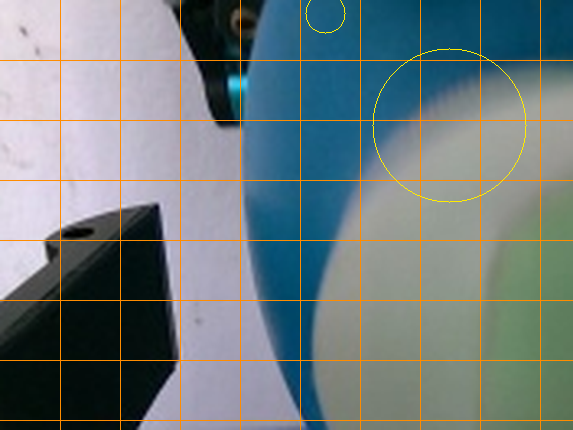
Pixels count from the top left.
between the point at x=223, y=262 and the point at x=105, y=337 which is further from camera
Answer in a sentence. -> Given the point at x=223, y=262 and the point at x=105, y=337, the farther one from the lens is the point at x=223, y=262.
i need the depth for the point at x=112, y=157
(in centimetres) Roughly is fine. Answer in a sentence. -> The point at x=112, y=157 sits 29 cm from the camera.
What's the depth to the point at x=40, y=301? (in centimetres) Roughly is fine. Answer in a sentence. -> The point at x=40, y=301 has a depth from the camera of 8 cm.
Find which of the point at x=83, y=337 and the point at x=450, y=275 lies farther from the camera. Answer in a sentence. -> For the point at x=83, y=337 versus the point at x=450, y=275, the deeper object is the point at x=83, y=337.
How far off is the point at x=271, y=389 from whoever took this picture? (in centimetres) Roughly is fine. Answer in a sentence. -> In this image, the depth of the point at x=271, y=389 is roughly 31 cm.
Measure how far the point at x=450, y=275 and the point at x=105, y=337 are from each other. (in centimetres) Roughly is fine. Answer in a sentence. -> The vector from the point at x=450, y=275 to the point at x=105, y=337 has a length of 4 cm.
